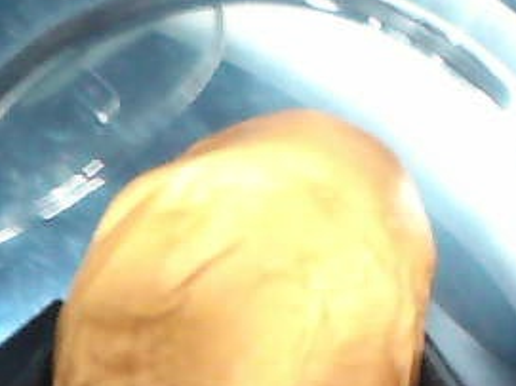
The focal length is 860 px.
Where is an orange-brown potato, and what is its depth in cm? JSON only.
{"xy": [238, 348], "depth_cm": 9.2}
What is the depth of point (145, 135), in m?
0.170
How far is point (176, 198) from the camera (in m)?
0.099
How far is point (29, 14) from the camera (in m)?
0.167
